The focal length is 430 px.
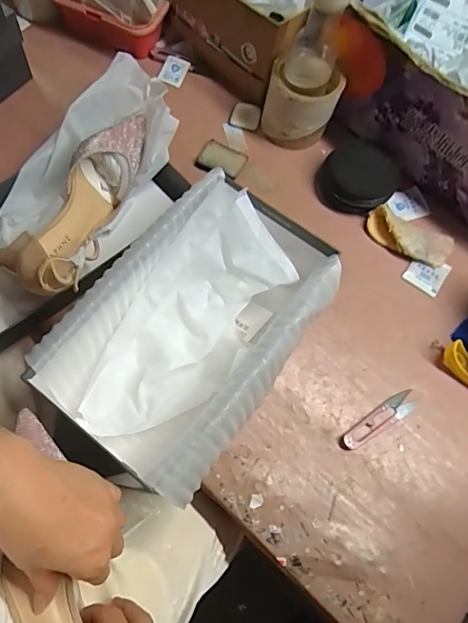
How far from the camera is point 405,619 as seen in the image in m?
0.42

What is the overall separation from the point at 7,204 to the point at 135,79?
8.55 inches

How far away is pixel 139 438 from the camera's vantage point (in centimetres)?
42.5

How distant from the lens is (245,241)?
0.47 metres

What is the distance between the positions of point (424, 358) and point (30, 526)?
1.485 ft

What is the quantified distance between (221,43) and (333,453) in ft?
1.85

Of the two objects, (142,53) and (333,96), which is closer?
(333,96)

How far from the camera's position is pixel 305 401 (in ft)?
1.61

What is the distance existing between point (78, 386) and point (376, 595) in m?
0.36

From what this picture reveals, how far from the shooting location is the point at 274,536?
0.43 meters

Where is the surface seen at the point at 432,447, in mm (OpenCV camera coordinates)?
(212, 151, 492)

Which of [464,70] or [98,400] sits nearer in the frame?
[98,400]

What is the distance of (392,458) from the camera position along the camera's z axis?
480 millimetres

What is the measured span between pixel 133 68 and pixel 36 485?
0.49 m

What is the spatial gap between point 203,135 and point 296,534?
51.4 cm

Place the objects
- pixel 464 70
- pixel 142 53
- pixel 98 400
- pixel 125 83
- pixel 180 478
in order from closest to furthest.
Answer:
pixel 180 478 → pixel 98 400 → pixel 125 83 → pixel 464 70 → pixel 142 53

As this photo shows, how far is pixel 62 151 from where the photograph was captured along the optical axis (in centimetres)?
52.7

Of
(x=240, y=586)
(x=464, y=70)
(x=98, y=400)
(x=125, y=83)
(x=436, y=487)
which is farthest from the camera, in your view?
(x=240, y=586)

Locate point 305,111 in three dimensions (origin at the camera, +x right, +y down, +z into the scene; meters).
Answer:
(0.083, -0.245, 0.568)

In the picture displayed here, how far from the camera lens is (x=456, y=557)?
0.45 m

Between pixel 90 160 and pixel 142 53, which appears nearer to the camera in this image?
pixel 90 160

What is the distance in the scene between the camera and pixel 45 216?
49.2 centimetres

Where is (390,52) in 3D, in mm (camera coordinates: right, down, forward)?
(173, -293, 542)
